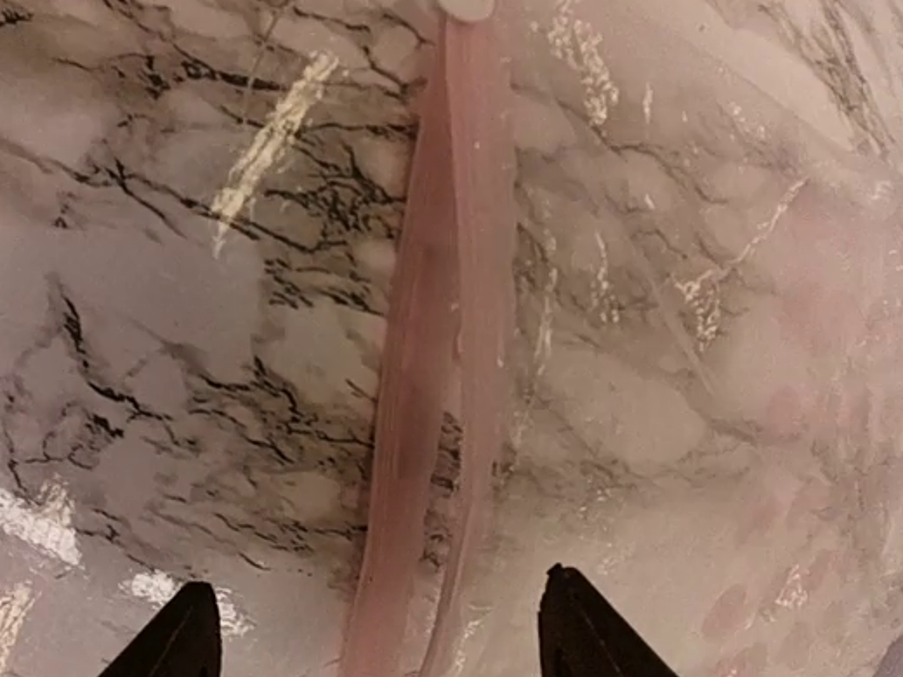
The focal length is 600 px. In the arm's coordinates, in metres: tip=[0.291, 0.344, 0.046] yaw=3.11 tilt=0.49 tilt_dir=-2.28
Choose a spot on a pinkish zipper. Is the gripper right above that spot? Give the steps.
Pinkish zipper: at (435, 381)
Going straight down, the gripper lands at: (321, 528)
Gap right in the image ≈ 0.027 m
Gap up in the image ≈ 0.032 m
Image right, in the arm's axes = (cos(yaw), sin(yaw)) = (cos(3.11), sin(3.11)) = (-1.000, 0.032)
Image up, in the arm's axes = (-sin(yaw), cos(yaw)) = (-0.032, -1.000)
Move = gap right × image right + gap up × image up = 0.027 × (-1.000, 0.032) + 0.032 × (-0.032, -1.000) = (-0.028, -0.031) m
Goal = tip + move = (0.291, 0.344) + (-0.028, -0.031) = (0.263, 0.313) m
Distance to move = √((-0.028)² + (-0.031)²) = 0.042 m
Lined up (within 0.02 m)? 0.042 ≥ 0.02, so no
